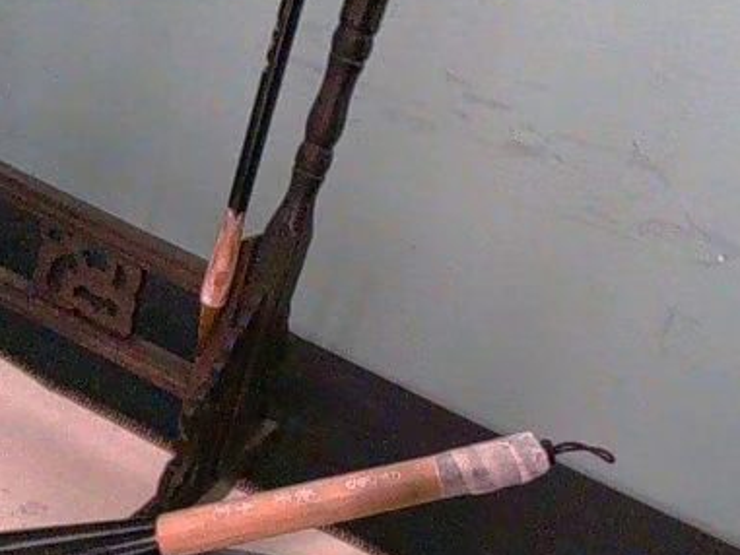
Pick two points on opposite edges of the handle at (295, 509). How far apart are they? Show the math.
Actual size ≈ 11.4 cm
Edges: (158, 541), (546, 453)
Apparent size = √((546 - 158)² + (541 - 453)²) = 398 px
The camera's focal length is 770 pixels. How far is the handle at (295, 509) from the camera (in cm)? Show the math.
Depth = focal length × actual size / apparent size = 770 × 11.4 / 398 = 22.1 cm
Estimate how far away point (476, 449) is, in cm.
22.8
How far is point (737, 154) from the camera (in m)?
0.39
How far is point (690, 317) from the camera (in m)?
0.43
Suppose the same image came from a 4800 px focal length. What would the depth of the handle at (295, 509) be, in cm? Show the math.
Depth = focal length × actual size / apparent size = 4800 × 11.4 / 398 = 137.5 cm
